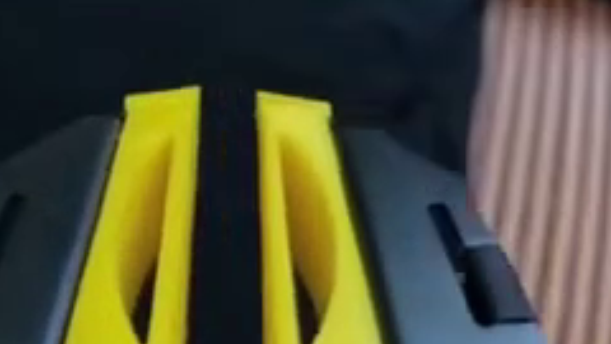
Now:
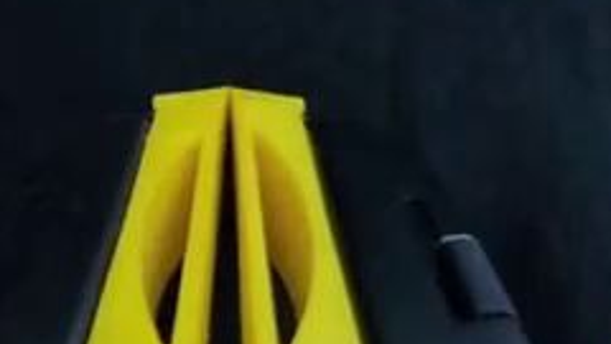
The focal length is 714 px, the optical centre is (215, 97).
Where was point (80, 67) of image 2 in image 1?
out of view
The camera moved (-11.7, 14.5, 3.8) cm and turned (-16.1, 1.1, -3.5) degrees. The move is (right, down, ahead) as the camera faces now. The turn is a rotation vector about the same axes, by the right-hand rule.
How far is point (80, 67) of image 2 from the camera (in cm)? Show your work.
Match in image 1: out of view, so can't triangulate
Depth by eye ≈ 22.6 cm
